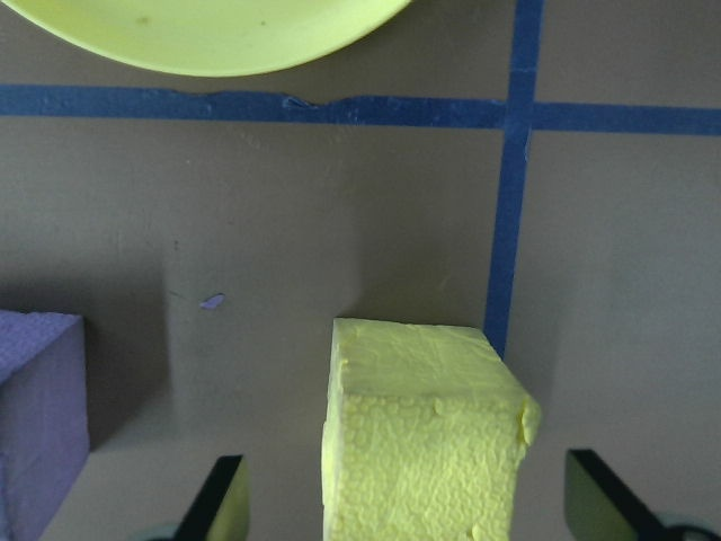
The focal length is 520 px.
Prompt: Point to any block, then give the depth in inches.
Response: (423,441), 5.9 inches

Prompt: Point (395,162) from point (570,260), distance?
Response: 3.2 inches

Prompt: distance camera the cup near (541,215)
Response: Cup not found

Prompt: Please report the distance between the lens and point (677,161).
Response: 8.0 inches

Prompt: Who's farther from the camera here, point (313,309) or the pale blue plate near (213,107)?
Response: Not in this picture

